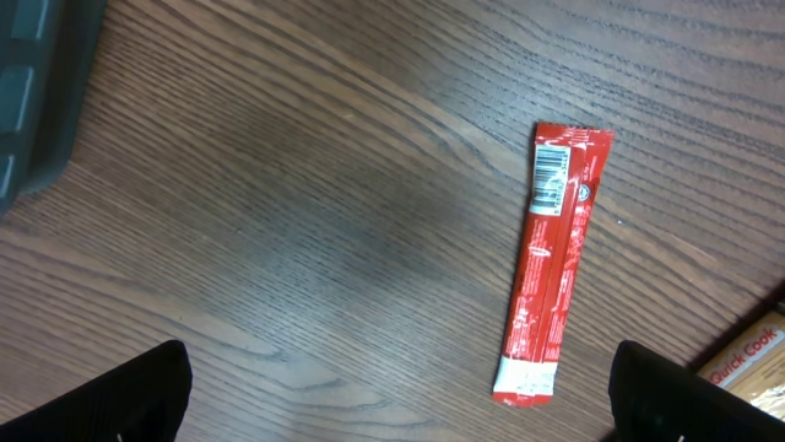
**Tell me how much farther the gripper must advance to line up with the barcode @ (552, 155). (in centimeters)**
11.2 cm.

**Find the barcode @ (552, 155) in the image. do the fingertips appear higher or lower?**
The fingertips are lower in the image.

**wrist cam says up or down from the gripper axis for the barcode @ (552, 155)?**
Nudge it up.

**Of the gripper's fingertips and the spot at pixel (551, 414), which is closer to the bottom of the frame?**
The spot at pixel (551, 414) is closer to the bottom edge than the gripper's fingertips.

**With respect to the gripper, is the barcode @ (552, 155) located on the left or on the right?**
Right, I think.

